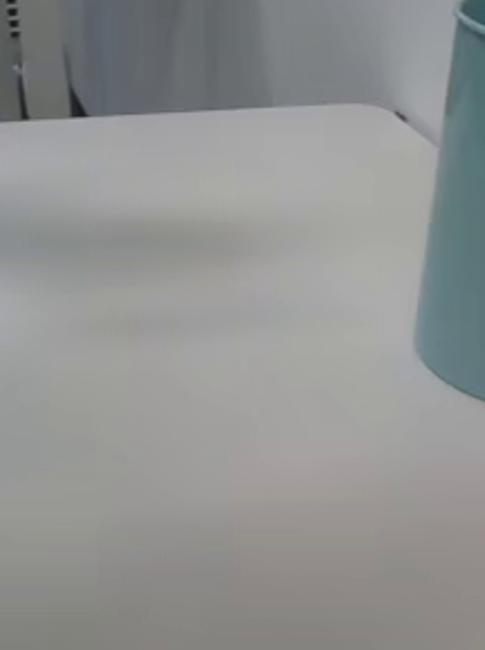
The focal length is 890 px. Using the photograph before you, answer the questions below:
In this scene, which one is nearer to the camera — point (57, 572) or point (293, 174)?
point (57, 572)

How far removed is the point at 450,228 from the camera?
0.535 metres

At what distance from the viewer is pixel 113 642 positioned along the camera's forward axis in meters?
0.382

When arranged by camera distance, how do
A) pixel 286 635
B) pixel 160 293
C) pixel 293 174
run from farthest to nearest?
pixel 293 174 > pixel 160 293 > pixel 286 635

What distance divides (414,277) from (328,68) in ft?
1.774

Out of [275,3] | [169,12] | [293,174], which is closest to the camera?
[293,174]

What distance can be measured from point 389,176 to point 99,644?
60.1 cm

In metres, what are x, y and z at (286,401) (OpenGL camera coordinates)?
(0.027, -0.048, -0.548)

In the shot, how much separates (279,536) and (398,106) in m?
0.689

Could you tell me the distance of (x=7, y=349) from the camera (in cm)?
58.4

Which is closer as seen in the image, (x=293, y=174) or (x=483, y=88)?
(x=483, y=88)

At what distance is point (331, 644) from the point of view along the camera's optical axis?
0.383 m

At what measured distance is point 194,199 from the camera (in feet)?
2.636

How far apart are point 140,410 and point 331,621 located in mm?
191

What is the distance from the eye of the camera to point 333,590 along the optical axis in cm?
41.1

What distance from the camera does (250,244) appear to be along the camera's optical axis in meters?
0.735

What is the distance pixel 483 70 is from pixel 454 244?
0.107m

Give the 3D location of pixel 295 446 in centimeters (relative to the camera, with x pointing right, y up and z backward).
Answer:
(3.1, -7.1, -51.0)

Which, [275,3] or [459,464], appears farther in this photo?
[275,3]

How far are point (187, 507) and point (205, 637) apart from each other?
89 millimetres

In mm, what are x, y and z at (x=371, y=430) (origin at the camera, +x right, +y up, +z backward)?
(78, -64, -528)

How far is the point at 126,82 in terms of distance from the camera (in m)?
2.187

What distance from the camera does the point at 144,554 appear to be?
16.96 inches
